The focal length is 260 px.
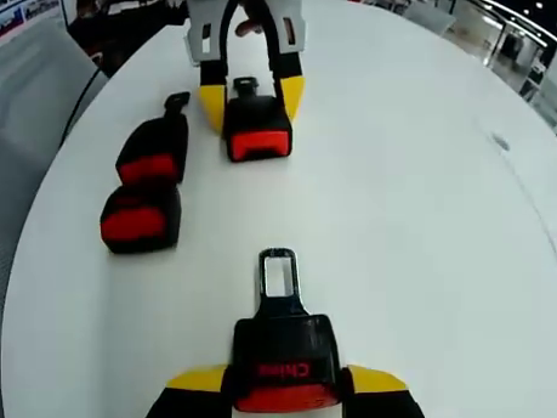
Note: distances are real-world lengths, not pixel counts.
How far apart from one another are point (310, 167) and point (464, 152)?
0.204 m

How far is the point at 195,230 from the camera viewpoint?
0.554 feet

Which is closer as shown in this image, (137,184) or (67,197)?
(137,184)

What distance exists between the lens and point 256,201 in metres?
0.185

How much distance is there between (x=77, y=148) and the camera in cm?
23.1

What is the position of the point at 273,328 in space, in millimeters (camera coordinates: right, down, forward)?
(-2, 54, 108)

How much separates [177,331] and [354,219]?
139 millimetres

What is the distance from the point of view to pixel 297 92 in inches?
8.36

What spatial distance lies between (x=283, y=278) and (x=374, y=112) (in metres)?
0.225

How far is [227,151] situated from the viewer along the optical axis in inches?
7.87

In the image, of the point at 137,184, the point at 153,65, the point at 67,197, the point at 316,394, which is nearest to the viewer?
the point at 316,394

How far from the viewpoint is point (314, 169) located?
0.677ft

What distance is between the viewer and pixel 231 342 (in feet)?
0.415

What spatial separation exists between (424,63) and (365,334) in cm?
58.9

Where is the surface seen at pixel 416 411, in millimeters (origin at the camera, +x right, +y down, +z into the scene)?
(45, 62, 54)

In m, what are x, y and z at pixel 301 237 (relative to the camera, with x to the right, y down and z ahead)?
(0.015, 0.019, 0.168)

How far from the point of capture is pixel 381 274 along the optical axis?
0.504ft

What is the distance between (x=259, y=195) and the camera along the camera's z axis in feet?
0.617

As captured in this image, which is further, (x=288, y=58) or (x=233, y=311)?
(x=288, y=58)

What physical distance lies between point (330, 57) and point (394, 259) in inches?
14.24

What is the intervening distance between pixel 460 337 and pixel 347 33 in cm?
65.6

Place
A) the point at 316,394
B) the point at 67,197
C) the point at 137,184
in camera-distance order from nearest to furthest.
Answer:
the point at 316,394
the point at 137,184
the point at 67,197
